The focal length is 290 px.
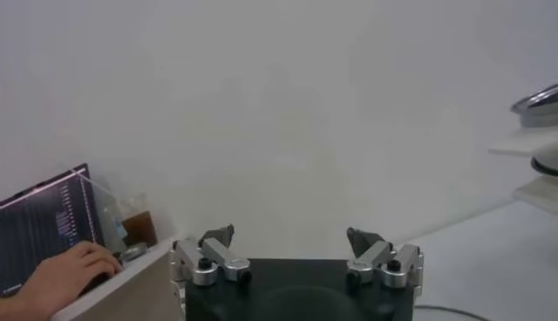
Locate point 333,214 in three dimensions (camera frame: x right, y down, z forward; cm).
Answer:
(12.1, 12.0, 65.7)

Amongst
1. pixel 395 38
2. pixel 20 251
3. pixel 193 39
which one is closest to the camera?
pixel 395 38

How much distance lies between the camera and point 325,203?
25.88 inches

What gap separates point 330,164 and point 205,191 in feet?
1.008

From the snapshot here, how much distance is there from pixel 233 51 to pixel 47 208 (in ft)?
2.053

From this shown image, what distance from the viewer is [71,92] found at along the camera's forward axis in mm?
736

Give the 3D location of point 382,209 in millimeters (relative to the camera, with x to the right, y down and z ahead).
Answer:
(227, 107, 639)

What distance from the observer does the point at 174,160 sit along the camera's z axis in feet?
2.317

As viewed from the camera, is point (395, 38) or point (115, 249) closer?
point (395, 38)

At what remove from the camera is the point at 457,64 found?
586mm

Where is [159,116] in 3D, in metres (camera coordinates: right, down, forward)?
(-0.298, -0.111, 0.702)

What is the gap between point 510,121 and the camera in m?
0.582

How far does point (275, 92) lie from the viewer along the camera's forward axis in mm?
650

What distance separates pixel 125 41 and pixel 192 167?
34.8cm

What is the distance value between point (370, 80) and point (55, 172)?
0.843 m

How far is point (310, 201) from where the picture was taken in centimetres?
66.2

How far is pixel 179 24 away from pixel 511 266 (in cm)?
79.1

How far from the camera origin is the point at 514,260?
0.427 m

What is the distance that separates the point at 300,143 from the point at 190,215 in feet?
1.075

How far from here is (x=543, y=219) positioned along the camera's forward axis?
0.490 meters

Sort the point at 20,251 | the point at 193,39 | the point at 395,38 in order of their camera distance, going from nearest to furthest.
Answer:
the point at 395,38
the point at 193,39
the point at 20,251

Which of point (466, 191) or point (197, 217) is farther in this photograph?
point (197, 217)

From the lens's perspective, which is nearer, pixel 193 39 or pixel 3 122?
pixel 193 39
